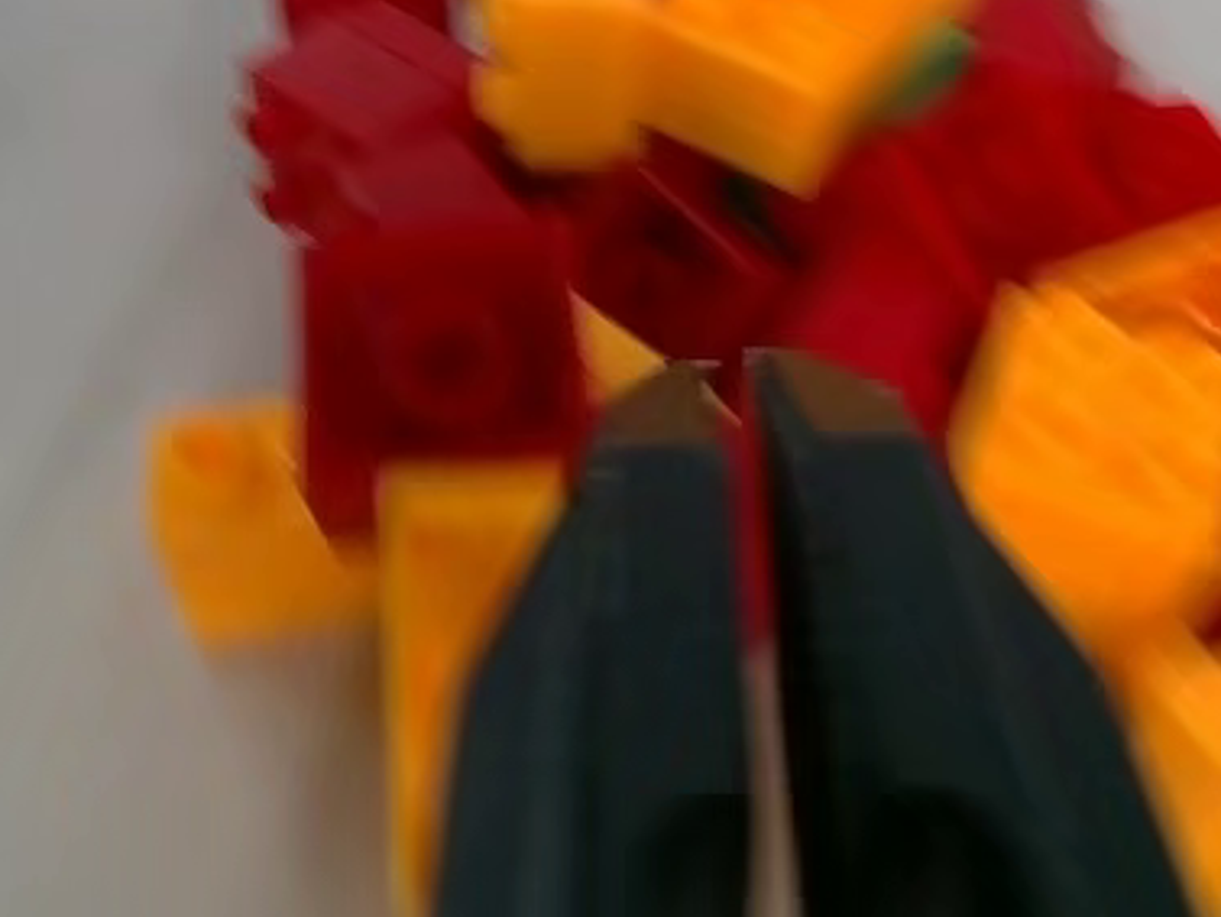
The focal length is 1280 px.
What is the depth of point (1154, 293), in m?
0.172
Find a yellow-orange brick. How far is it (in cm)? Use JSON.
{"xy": [254, 571], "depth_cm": 15.2}
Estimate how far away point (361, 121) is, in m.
0.176
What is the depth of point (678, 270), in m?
0.184
